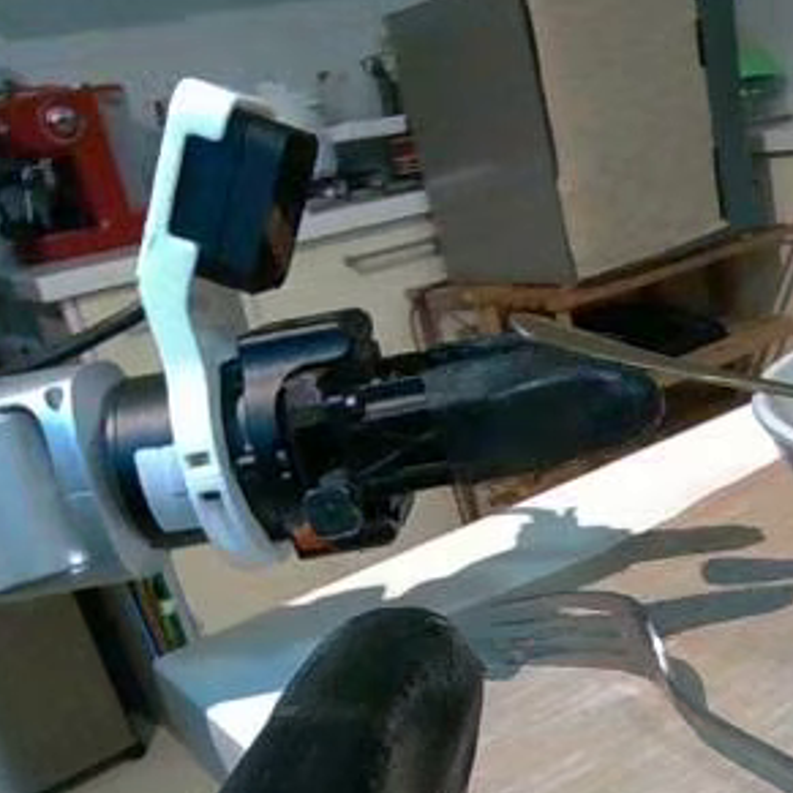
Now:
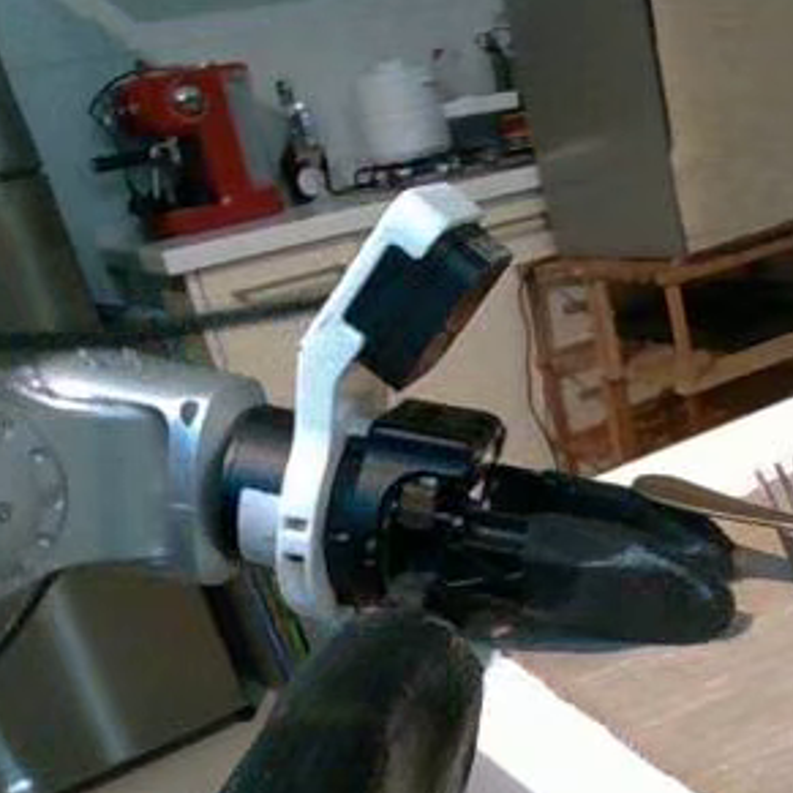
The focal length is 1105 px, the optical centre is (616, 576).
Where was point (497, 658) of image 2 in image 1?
hidden
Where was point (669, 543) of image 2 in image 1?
moved
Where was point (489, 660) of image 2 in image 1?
hidden
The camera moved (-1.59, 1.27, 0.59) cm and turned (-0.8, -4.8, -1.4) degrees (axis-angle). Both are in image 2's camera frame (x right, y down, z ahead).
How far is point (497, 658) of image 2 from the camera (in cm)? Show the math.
In image 1: hidden, so can't triangulate
Estimated depth ≈ 28.7 cm
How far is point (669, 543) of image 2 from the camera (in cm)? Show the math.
In image 1: it moved, so can't triangulate
Estimated depth ≈ 28.9 cm
